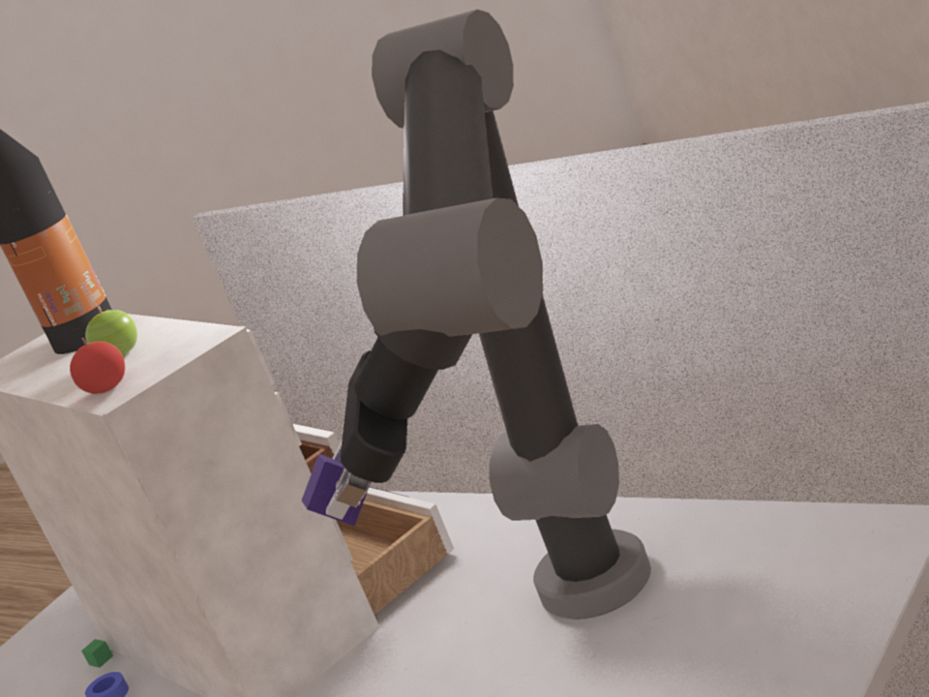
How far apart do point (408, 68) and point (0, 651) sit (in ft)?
3.730

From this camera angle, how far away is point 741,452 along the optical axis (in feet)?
6.692

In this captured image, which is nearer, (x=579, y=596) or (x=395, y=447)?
(x=395, y=447)

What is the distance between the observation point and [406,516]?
1858mm

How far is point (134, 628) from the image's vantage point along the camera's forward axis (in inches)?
71.73

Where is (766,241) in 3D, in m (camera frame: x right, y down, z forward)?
(0.397, -0.140, 1.838)

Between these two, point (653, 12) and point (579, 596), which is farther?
point (653, 12)

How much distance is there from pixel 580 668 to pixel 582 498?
187mm

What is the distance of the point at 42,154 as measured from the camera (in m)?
4.617

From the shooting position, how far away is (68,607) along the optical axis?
6.940ft

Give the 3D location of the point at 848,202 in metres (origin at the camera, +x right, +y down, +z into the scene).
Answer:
(0.479, -0.182, 1.748)

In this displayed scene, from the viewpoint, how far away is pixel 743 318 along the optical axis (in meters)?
1.920

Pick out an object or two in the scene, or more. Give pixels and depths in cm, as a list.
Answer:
- cube [97,652]: 191.3 cm

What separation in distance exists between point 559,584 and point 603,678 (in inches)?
6.16

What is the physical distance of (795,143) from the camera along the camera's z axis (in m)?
1.745

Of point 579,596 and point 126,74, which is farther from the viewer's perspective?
point 126,74

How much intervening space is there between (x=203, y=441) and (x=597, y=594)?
482 millimetres

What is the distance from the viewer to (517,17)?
205.06 inches
